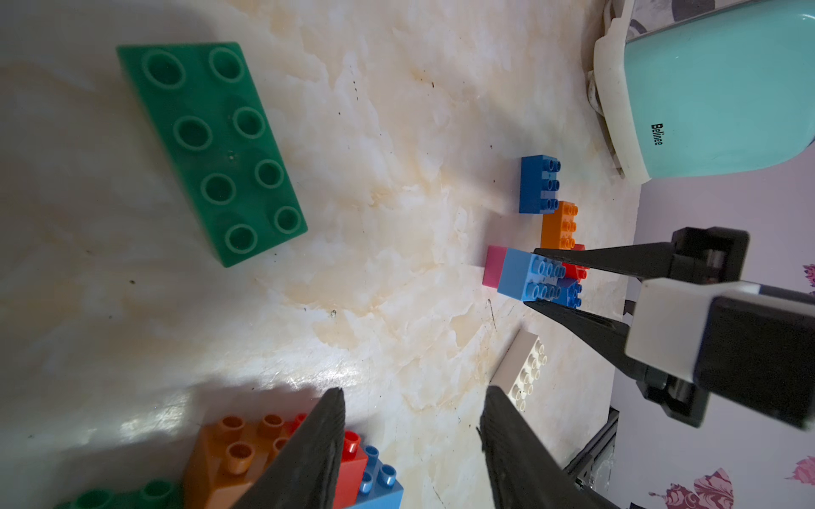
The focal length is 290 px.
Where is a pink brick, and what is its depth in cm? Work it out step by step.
Location: (493, 266)
Edges: (488, 286), (498, 246)
Span in the image = √((498 - 488)² + (286 - 246)²) = 41 px
Physical span ≈ 3.1 cm
Distance = focal length · physical span / span in the image = 290 · 3.1 / 41 = 21.9 cm
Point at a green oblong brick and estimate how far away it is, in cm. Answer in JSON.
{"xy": [212, 149], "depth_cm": 8.8}
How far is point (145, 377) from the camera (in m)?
0.097
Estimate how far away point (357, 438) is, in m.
0.130
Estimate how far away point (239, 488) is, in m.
0.092
